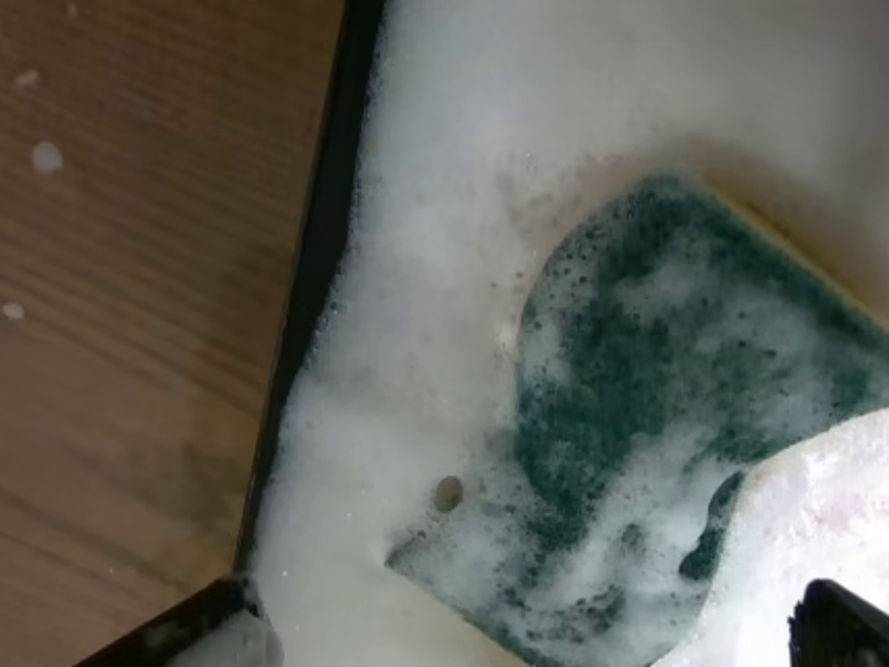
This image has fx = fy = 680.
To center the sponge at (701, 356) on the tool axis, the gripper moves 4.1 centimeters to the right and 0.8 centimeters up.
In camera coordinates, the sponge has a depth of 15.5 centimeters.
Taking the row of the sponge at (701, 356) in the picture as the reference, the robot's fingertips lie below it.
